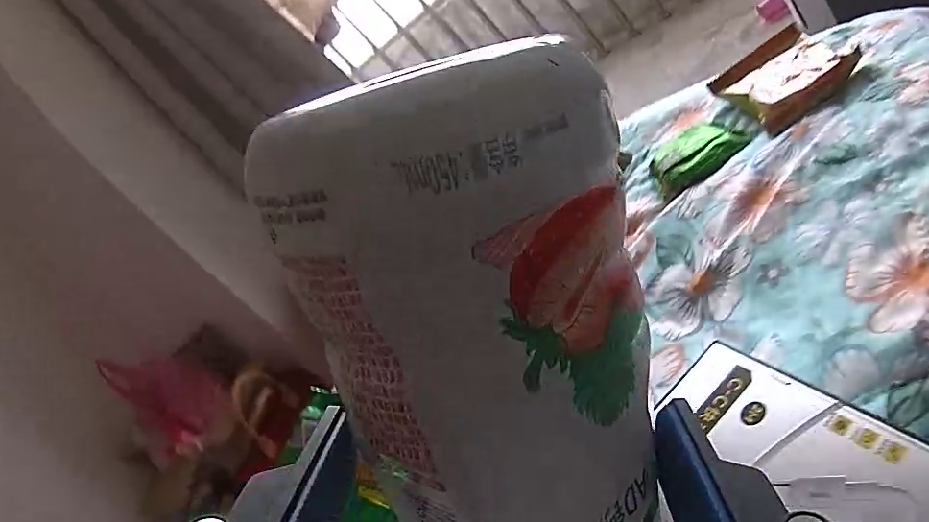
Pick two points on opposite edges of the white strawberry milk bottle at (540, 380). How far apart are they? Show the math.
Physical size ~ 5.2 cm
Edge pixels: (358, 432), (647, 350)
Apparent size = sqrt((647 - 358)**2 + (432 - 350)**2) = 300 px
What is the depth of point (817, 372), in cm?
22.6
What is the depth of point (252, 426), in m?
1.260
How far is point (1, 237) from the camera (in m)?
1.128
